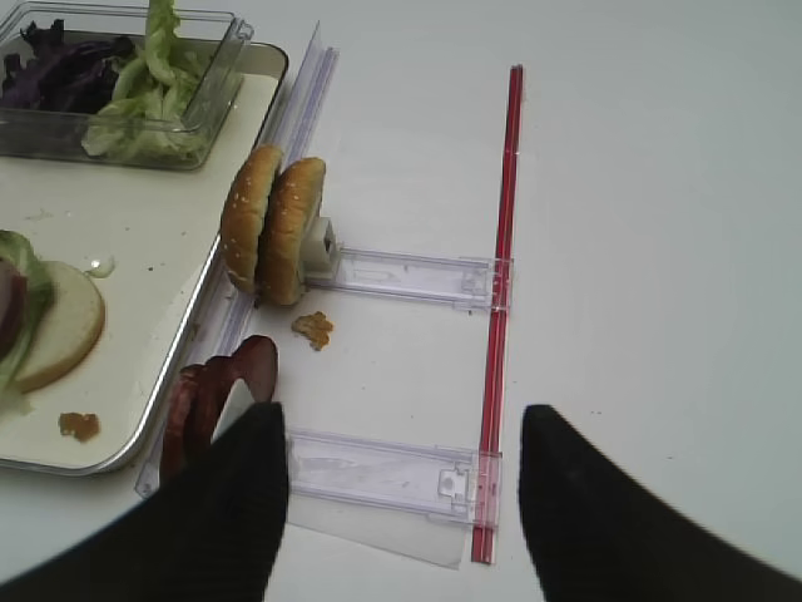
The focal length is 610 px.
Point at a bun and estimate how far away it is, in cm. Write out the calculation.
Pixel: (246, 203)
Edge pixels: (233, 284), (259, 147)
Span in pixels = sqrt((259 - 233)^2 + (284 - 147)^2) = 139 px
True span ≈ 7.7 cm
Distance = focal length * true span / span in pixels = 610 * 7.7 / 139 = 33.8 cm
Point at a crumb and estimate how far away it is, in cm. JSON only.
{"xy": [313, 326], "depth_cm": 38.3}
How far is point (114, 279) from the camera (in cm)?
40.5
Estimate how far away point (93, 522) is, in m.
0.320
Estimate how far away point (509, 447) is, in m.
0.338
